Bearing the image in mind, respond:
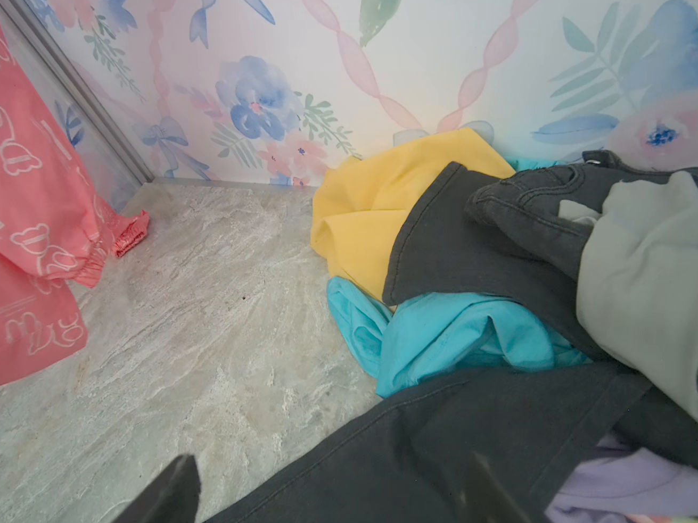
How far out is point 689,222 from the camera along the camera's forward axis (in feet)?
0.89

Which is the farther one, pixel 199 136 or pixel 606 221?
pixel 199 136

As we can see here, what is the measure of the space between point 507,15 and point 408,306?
316 millimetres

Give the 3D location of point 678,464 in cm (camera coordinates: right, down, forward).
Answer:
(21.7, 12.6, 24.5)

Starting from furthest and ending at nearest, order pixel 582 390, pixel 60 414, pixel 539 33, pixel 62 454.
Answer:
pixel 60 414 > pixel 62 454 > pixel 539 33 > pixel 582 390

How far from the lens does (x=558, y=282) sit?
1.033 ft

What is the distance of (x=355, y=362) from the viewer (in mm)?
442

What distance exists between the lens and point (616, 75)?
0.41 m

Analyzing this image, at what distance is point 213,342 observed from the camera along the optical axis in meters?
0.51

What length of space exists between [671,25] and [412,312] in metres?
0.36

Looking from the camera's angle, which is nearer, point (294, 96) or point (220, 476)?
point (220, 476)

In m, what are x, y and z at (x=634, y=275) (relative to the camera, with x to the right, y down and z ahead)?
(0.192, 0.010, 0.251)

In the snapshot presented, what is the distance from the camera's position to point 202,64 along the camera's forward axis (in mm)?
573

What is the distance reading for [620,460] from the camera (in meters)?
0.25

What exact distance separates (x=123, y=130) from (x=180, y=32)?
31.8 cm

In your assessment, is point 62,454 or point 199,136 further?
point 199,136

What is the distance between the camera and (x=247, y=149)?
2.231 ft

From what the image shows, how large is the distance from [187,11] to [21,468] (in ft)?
2.10

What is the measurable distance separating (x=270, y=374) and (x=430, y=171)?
1.067ft

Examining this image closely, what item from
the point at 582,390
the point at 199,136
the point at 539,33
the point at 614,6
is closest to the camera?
the point at 582,390

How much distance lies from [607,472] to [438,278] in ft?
0.59

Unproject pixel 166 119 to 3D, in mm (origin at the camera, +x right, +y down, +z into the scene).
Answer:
(-359, -259, 693)

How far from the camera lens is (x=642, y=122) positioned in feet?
1.44
